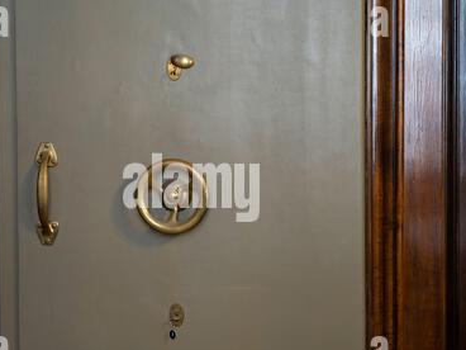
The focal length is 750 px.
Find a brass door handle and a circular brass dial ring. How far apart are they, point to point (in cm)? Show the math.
Brass door handle: at (43, 193), depth ≈ 174.3 cm
Circular brass dial ring: at (172, 198), depth ≈ 176.0 cm
Offset across the image ≈ 30.0 cm
Depth offset = 176.0 − 174.3 = 1.7 cm
Distance = √(offset across the image² + depth offset²) = √(30.0² + 1.7²) = 30.0 cm
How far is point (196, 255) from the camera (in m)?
1.766
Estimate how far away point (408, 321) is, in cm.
174.4
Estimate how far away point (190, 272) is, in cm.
176.6
